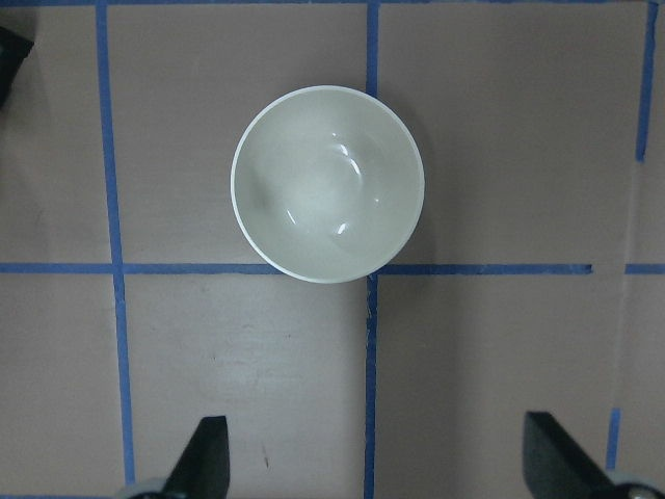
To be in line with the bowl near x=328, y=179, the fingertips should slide 21 mm left.
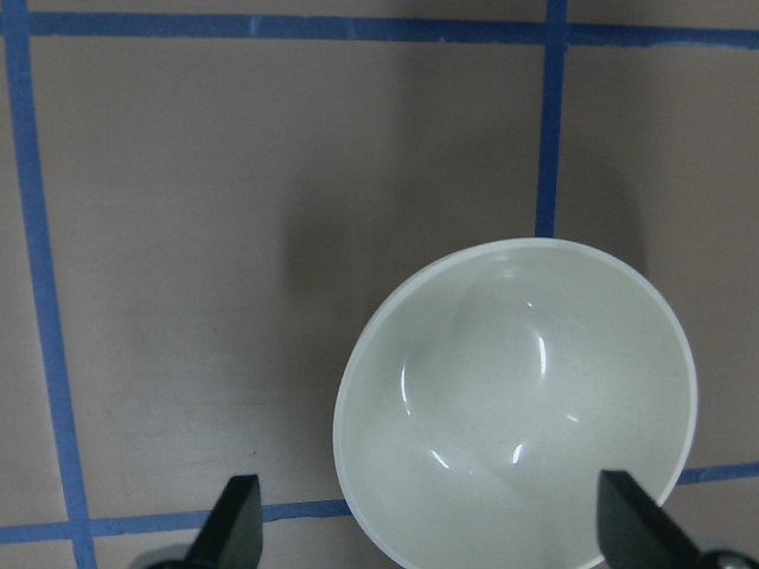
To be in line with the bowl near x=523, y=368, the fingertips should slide 60 mm right.
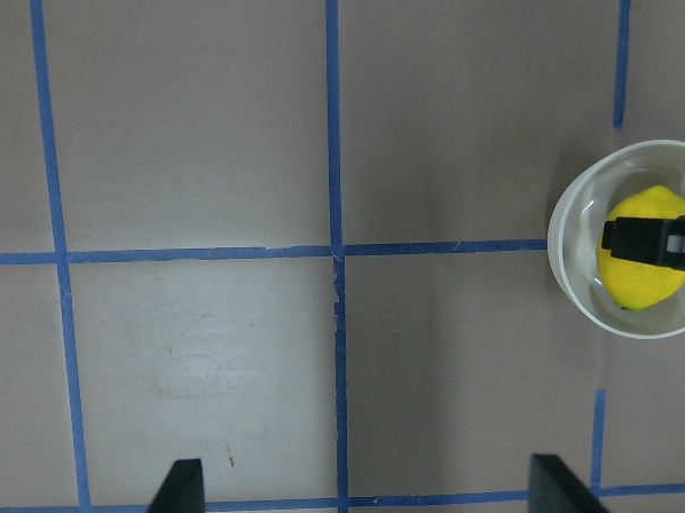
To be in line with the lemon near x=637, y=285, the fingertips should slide 235 mm right.
